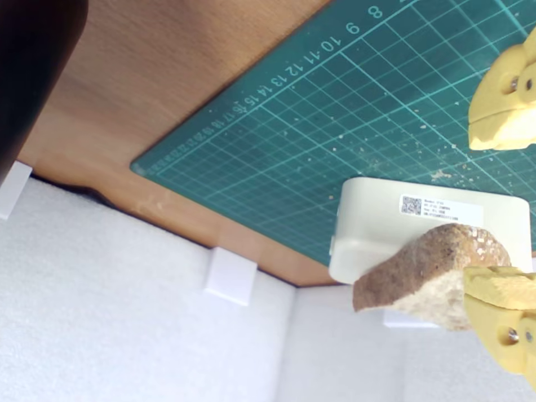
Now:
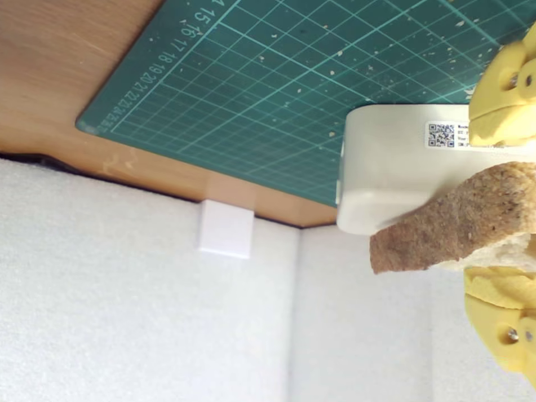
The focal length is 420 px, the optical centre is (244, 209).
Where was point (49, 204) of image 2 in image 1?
[87, 231]
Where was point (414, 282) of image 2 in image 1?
[393, 341]
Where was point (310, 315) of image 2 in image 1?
[297, 367]
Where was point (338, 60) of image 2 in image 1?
[339, 141]
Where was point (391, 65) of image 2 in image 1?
[377, 150]
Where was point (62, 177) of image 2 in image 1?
[102, 209]
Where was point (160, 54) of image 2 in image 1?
[213, 121]
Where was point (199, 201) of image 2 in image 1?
[211, 247]
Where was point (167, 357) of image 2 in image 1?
[163, 384]
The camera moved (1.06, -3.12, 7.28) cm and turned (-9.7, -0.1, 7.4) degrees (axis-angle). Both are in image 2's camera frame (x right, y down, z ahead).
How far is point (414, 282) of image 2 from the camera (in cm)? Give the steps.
Match in image 1: (393, 341)
Lens distortion: small
Corrected for the turn = (393, 341) rotated by (9.7, 0.1, -7.4) degrees = (400, 247)
Parallax in y = 247 - 282 = -35 px
Pixels from centre = 247 - 209 = 38 px
Depth = (focal length * move down - pixels from centre * move ahead) / parallax = (420 * (-3.12) - 38 * 7.28) / (-35) = (-1310.4 - 276.64) / (-35) = -1587.04 / (-35) = 45.3 cm
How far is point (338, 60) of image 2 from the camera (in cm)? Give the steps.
Match in image 1: (339, 141)
Lens distortion: small
Corrected for the turn = (339, 141) rotated by (9.7, 0.1, -7.4) degrees = (329, 53)
Parallax in x = 329 - 338 = -9 px, too small to triangulate
Depth by eye ~ 21.4 cm
